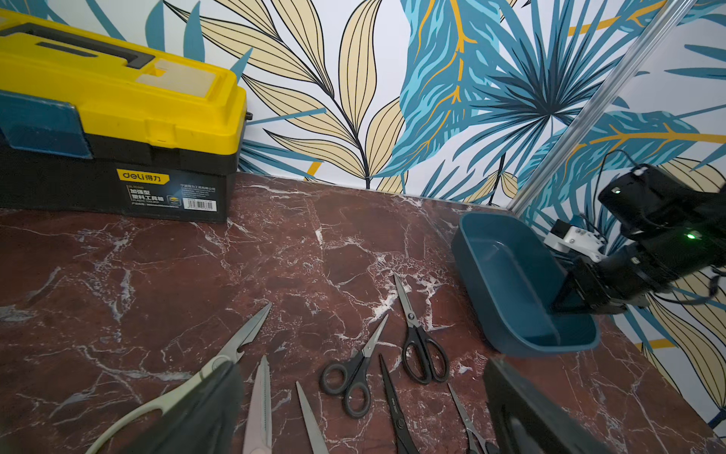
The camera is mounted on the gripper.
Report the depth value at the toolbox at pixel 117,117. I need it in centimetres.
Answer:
The toolbox at pixel 117,117 sits about 27.0 centimetres away.
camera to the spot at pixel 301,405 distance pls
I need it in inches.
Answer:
Roughly 10.7 inches from the viewpoint.
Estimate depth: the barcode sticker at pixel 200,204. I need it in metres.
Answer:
I'd say 0.374 metres.
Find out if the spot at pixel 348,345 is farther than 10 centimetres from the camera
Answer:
yep
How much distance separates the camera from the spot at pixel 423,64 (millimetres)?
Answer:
The depth is 514 millimetres.
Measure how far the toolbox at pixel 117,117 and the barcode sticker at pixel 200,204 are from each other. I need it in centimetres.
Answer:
Estimated: 13.2 centimetres.
